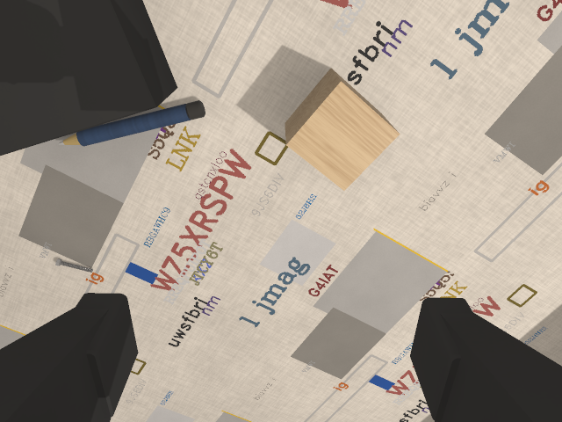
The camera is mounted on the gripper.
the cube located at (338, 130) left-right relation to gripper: right
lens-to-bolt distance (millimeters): 294
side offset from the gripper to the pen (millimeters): left 83
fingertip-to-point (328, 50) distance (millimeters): 178
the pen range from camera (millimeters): 240
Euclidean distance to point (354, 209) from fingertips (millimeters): 185
